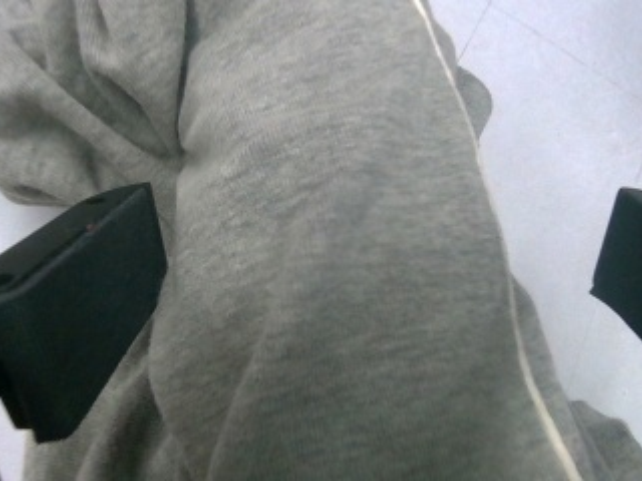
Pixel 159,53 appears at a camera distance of 10.0 centimeters.
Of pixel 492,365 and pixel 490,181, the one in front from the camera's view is pixel 492,365.
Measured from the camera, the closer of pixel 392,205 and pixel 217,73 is pixel 392,205.
